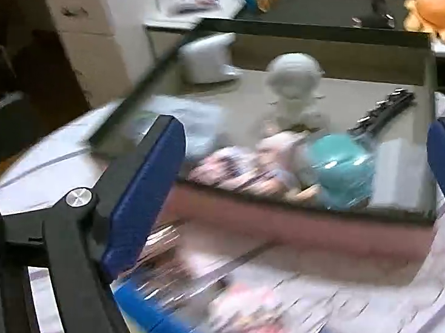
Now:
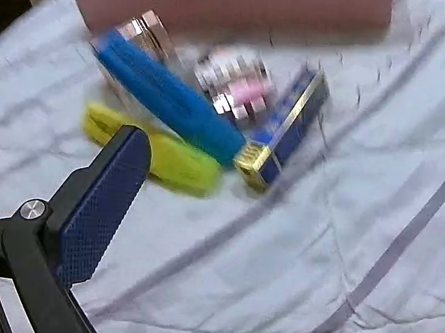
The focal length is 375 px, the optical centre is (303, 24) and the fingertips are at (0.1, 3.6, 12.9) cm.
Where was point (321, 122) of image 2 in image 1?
out of view
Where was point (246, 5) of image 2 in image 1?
[273, 227]
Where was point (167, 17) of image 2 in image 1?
[188, 216]
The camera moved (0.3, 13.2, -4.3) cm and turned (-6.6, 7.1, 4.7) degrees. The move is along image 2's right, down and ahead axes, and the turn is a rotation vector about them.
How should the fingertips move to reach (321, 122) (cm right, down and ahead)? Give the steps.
In image 1: out of view, so can't triangulate
Depth by eye ≈ 21.4 cm
Right of the camera ≈ 1.0 cm
Down from the camera ≈ 5.8 cm
Offset = (right, down, depth) − fingertips = (1.0, 5.8, 21.4) − (0.1, 3.6, 12.9) = (0.9, 2.2, 8.5) cm
Is that point where the fingertips would close? no
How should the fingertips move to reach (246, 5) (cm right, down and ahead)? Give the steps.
In image 1: (273, 227)
Lens distortion: too large to triangulate
Depth by eye ≈ 28.2 cm
Right of the camera = (x − centre x) × depth / focal length = (246 − 303) × 28.2 / 375 = -4.3 cm
Down from the camera = (y − centre y) × depth / focal length = (5 − 24) × 28.2 / 375 = -1.4 cm
Offset = (right, down, depth) − fingertips = (-4.3, -1.4, 28.2) − (0.1, 3.6, 12.9) = (-4.4, -5.0, 15.3) cm
Is that point where the fingertips would close? no
